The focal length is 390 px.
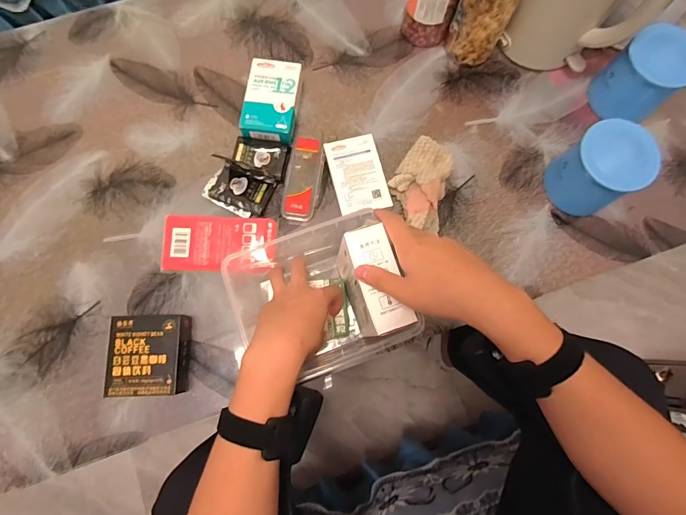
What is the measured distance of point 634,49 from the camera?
0.54m

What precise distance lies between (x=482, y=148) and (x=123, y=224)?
55.7 centimetres

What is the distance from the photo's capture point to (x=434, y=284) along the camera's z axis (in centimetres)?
35.7

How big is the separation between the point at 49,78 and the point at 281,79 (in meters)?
0.38

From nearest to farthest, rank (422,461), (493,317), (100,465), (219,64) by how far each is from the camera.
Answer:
(493,317)
(219,64)
(422,461)
(100,465)

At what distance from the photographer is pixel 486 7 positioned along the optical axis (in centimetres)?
54.8

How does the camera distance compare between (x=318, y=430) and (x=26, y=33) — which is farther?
(x=318, y=430)

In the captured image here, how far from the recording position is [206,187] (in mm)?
576

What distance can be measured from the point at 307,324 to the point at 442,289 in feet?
0.44

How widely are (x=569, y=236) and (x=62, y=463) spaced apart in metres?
0.77

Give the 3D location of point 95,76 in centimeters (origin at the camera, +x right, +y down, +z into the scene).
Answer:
(-40.1, -29.3, 62.6)

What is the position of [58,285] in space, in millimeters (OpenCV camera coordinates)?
(-405, 41, 550)

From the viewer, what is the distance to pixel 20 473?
0.49m

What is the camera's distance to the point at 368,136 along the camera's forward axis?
586 millimetres

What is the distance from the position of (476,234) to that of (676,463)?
34.7cm

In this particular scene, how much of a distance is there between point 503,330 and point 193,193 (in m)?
0.47

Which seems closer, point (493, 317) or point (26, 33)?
point (493, 317)

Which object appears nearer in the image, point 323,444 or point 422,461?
point 422,461

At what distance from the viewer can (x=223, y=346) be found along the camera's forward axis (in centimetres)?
53.8

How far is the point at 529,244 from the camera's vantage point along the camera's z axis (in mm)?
581

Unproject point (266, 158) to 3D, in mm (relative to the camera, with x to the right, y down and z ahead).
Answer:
(-116, -150, 583)

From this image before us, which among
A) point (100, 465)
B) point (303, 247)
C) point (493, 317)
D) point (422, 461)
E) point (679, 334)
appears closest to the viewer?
point (493, 317)

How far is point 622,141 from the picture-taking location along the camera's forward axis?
20.03 inches
